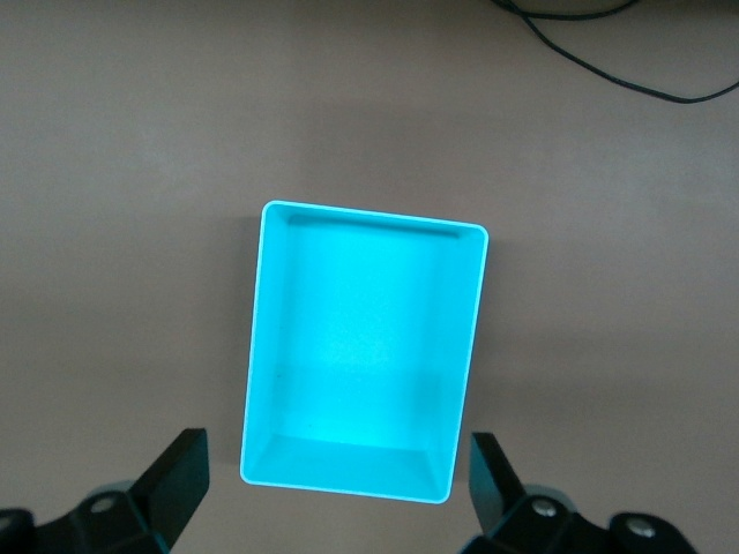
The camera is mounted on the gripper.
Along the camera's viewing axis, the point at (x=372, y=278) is 58 cm out.
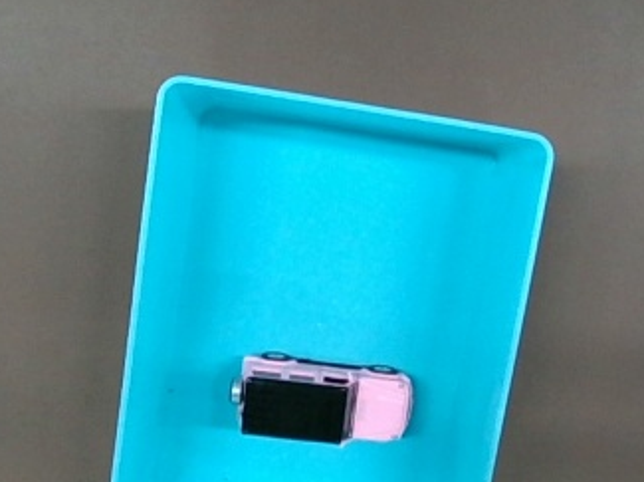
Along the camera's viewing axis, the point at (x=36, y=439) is 59 cm out.
